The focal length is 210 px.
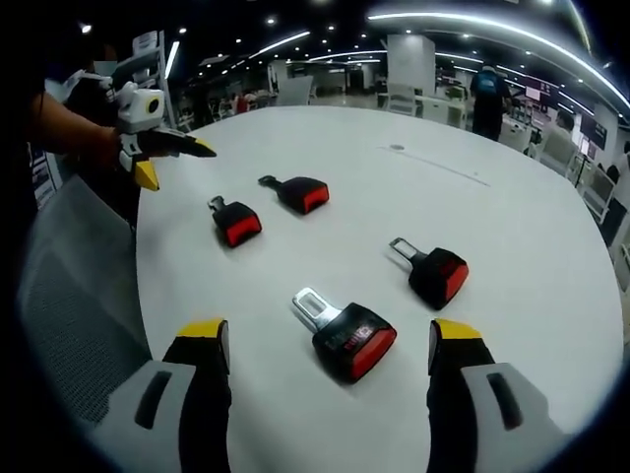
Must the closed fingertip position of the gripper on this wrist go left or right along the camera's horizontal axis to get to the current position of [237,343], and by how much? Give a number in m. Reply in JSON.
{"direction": "left", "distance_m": 0.076}

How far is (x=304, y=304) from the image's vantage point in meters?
0.18

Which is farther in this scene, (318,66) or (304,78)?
(318,66)

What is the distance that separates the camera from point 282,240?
0.25 m

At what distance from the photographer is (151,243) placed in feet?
0.89

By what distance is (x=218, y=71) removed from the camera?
4135mm

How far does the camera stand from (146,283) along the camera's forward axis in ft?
0.68

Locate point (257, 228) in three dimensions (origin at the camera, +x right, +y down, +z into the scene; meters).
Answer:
(-0.079, -0.006, 0.254)

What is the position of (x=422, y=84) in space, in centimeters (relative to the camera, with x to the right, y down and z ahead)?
(222.1, -321.4, 325.2)

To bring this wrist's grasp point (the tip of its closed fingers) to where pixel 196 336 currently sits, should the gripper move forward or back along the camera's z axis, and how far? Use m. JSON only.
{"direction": "back", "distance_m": 0.044}

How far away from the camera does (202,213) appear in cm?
32.2

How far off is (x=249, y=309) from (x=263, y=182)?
0.26 m

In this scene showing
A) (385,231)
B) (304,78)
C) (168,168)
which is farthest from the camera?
(304,78)

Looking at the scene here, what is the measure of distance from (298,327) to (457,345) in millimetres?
128

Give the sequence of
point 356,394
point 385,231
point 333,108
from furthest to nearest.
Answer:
point 333,108
point 385,231
point 356,394

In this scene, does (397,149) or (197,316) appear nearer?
(197,316)

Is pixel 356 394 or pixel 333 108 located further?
pixel 333 108

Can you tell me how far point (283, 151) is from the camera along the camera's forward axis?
1.696 feet

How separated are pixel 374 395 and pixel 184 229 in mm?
342

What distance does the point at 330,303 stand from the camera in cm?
18.2

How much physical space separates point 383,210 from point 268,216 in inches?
6.45

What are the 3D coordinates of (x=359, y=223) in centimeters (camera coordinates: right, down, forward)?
(5.1, -1.2, 26.4)

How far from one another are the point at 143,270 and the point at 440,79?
526.9cm

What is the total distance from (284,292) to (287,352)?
0.06m

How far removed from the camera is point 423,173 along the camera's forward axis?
36.5cm

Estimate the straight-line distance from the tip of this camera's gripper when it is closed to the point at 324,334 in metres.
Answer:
0.01

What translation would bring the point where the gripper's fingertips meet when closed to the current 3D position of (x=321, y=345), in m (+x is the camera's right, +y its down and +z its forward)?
(-0.003, 0.018, 0.006)
